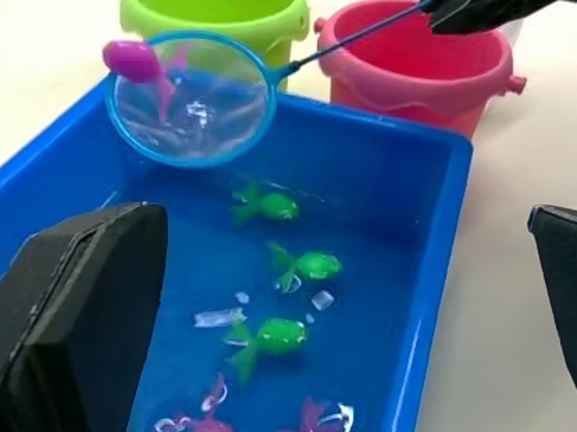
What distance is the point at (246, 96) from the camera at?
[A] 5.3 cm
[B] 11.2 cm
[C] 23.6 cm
[C] 23.6 cm
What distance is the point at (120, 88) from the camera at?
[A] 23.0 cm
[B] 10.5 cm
[A] 23.0 cm
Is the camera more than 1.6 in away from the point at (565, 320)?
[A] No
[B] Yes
[B] Yes
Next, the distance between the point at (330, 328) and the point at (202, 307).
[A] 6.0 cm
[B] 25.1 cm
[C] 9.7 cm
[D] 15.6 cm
[A] 6.0 cm
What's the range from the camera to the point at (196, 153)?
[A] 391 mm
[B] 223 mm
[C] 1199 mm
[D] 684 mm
[B] 223 mm
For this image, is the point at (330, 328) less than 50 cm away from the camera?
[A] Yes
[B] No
[A] Yes
